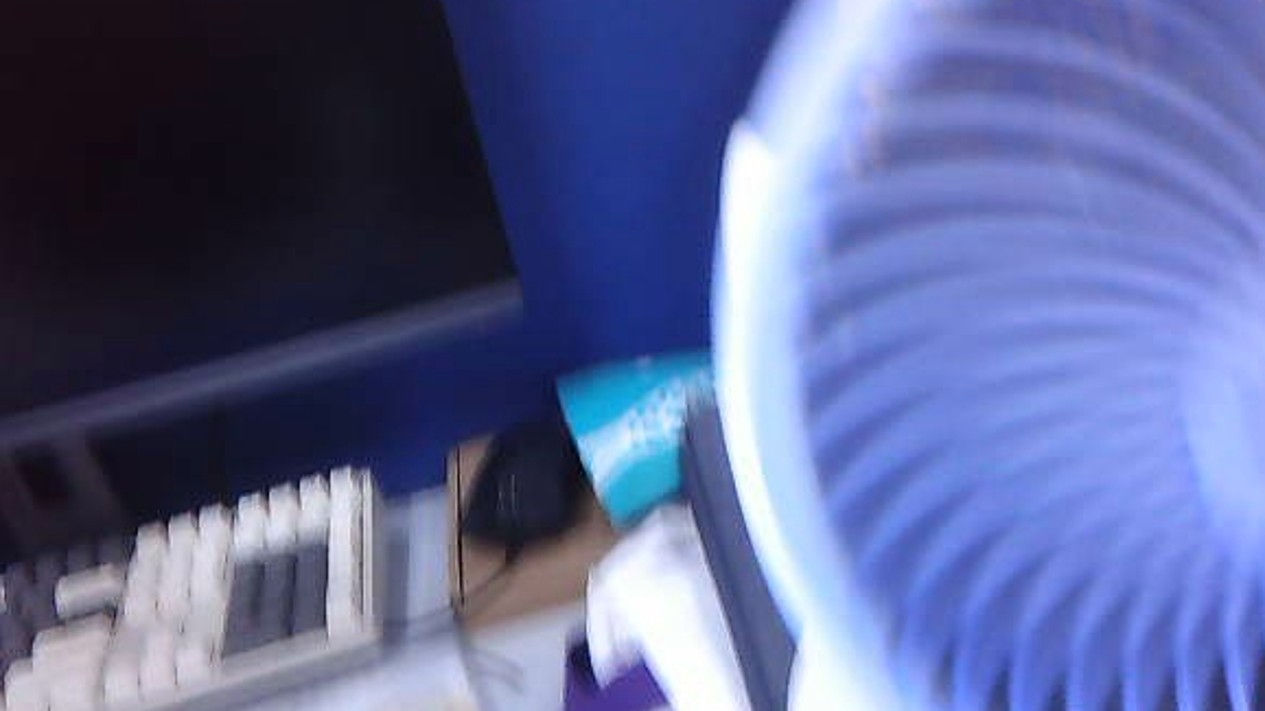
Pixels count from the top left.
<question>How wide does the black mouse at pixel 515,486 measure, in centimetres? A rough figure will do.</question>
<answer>8 centimetres</answer>
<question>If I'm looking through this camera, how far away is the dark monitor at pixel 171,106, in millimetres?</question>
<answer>427 millimetres</answer>
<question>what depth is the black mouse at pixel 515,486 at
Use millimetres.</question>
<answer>601 millimetres</answer>
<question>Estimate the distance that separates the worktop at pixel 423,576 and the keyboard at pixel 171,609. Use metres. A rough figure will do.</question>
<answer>0.14 metres</answer>
